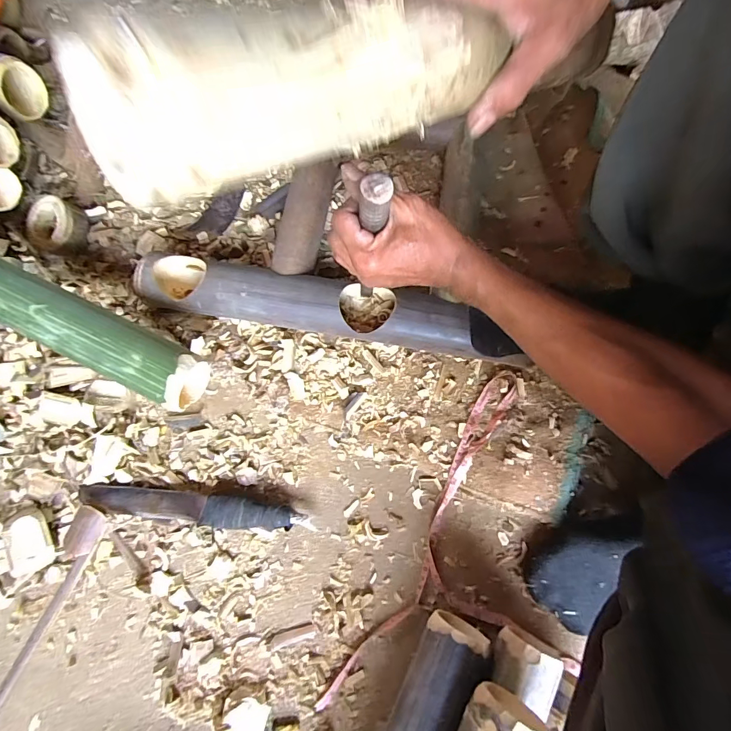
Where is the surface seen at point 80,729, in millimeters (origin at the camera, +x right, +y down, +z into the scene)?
(-301, 385, 426)

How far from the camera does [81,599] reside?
0.459 metres

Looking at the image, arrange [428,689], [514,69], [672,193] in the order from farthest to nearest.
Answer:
[428,689] > [672,193] > [514,69]

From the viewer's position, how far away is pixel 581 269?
55.2cm

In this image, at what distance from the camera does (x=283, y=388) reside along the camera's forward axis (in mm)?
519

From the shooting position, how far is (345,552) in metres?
0.474

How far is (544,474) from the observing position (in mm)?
483

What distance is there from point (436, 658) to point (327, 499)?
0.643 ft

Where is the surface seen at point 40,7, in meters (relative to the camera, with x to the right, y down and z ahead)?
(-0.582, -0.640, 0.720)

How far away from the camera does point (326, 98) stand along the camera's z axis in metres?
0.187

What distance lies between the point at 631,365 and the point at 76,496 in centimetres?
59.4

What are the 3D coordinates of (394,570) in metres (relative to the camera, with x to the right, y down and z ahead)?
(0.033, 0.239, 0.468)

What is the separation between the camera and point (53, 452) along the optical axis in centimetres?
49.9

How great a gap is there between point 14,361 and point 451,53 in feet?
2.017

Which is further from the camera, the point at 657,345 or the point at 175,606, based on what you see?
the point at 175,606

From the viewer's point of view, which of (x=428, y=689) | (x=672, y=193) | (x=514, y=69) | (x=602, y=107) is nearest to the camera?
(x=514, y=69)

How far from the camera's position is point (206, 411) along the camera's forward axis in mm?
527

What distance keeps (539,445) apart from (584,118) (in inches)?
20.92

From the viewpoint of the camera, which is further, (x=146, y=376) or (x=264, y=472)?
(x=264, y=472)

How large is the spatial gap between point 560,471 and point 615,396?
23.9cm

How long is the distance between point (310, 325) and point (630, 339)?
340mm

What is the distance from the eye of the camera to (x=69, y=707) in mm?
430
